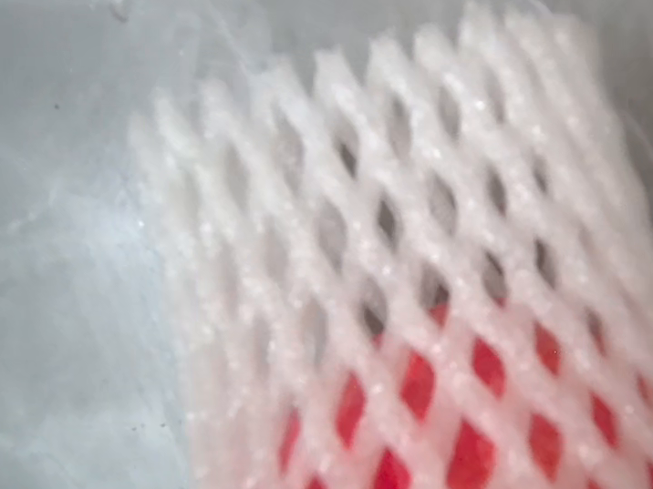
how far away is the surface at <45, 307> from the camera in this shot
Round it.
It's 13 centimetres away.
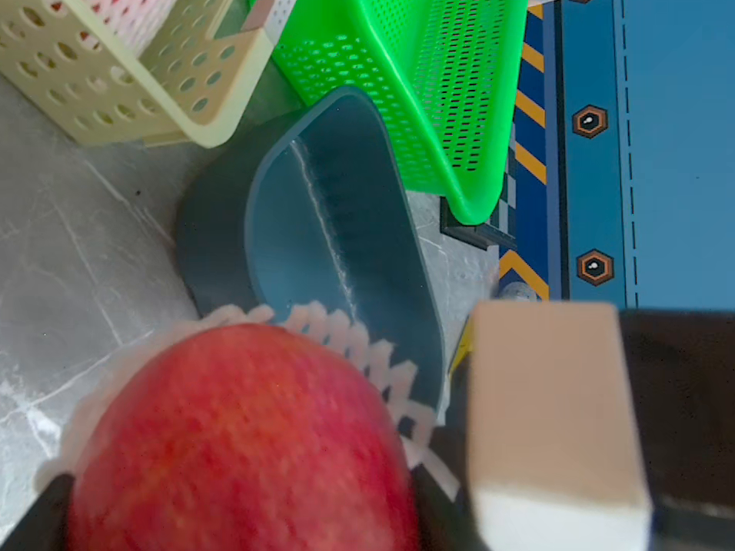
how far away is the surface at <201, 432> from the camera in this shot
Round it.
It's 8 centimetres away.
